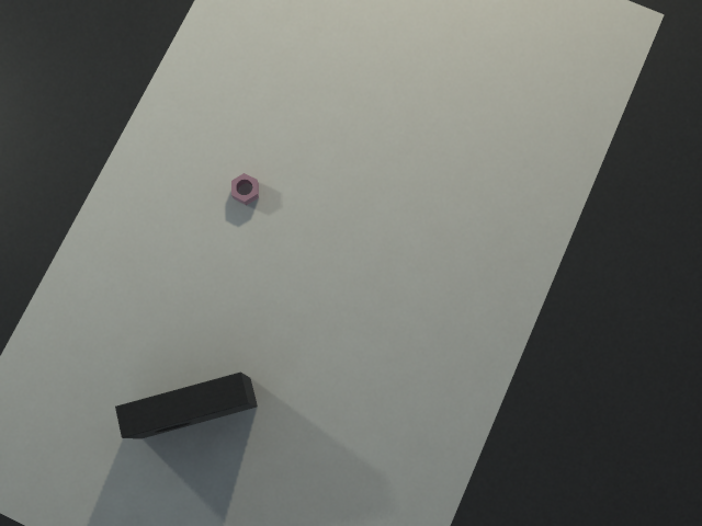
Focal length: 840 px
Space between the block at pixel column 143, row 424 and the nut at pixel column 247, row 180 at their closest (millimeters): 129
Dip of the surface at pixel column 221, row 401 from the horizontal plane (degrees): 0
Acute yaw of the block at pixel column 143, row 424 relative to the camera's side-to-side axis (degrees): 15
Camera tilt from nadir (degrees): 12
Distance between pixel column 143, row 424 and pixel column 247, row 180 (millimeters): 193
